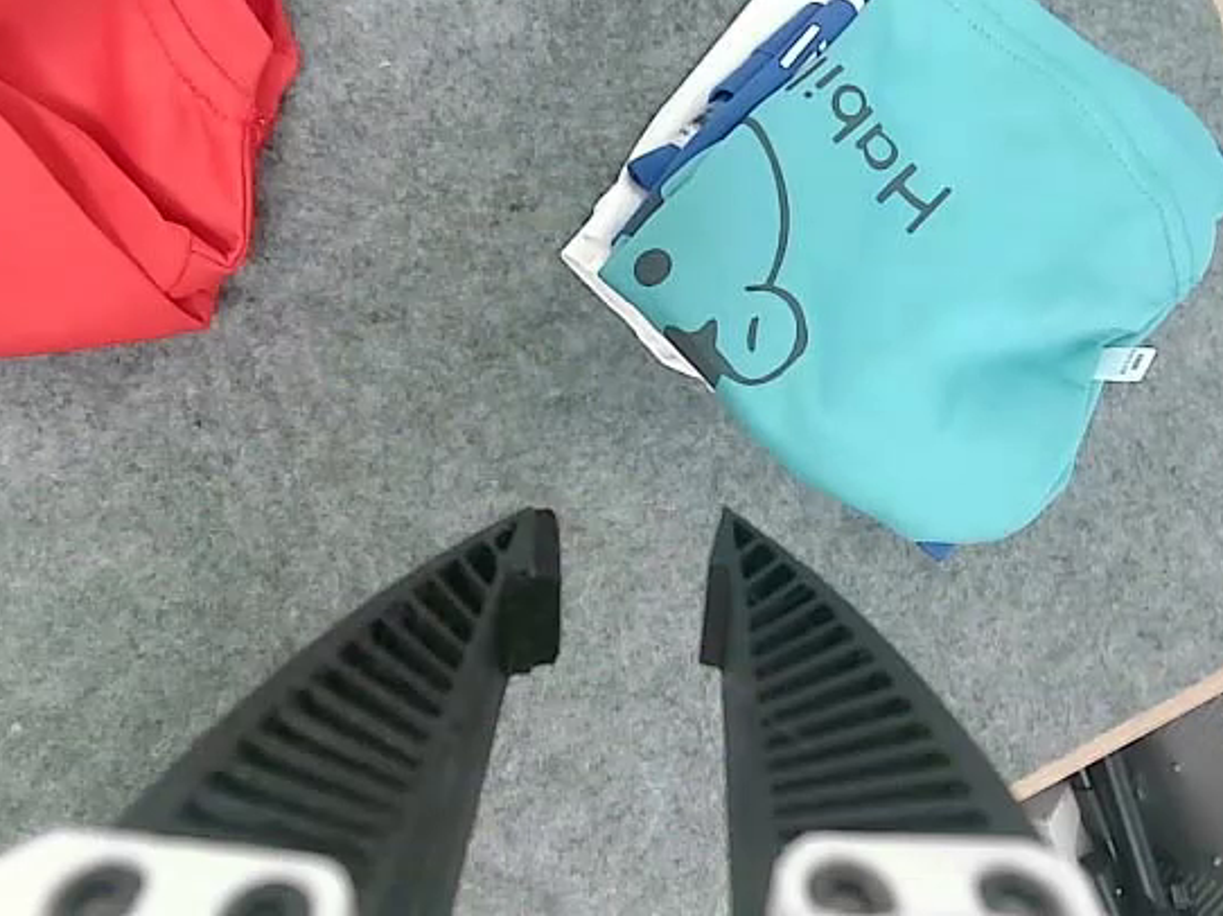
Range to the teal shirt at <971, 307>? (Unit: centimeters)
The camera is 30.0 centimeters from the teal shirt at <971, 307>.
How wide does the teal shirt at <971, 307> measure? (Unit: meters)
Best guess: 0.130 meters.
